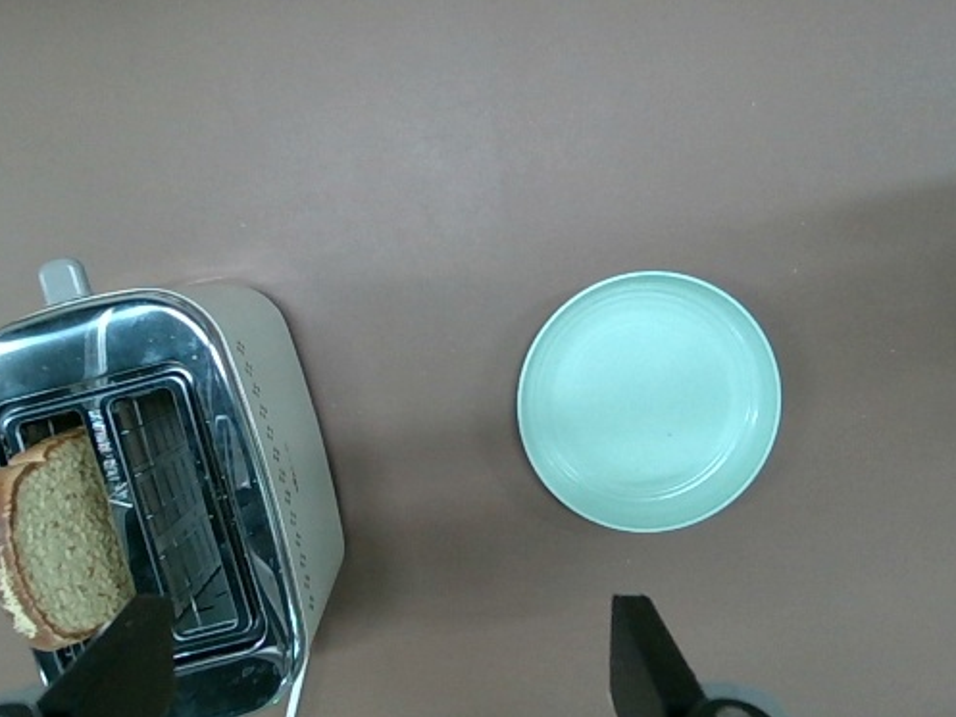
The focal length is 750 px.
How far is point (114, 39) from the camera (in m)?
0.563
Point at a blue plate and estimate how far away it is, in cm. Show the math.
Pixel: (651, 379)
Endpoints: (518, 401), (779, 401)
Span in the image = 779 - 518 = 261 px
Physical span ≈ 19.9 cm
Distance from the camera = focal length · physical span / span in the image = 750 · 19.9 / 261 = 57.2 cm
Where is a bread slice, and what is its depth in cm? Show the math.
Pixel: (47, 541)
Endpoints: (22, 453), (78, 641)
Span in the image = √((78 - 22)² + (641 - 453)²) = 196 px
Physical span ≈ 10.2 cm
Distance from the camera = focal length · physical span / span in the image = 750 · 10.2 / 196 = 39.0 cm
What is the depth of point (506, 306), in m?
0.576
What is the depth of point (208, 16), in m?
0.561
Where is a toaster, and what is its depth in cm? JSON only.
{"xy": [185, 387], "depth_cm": 39.9}
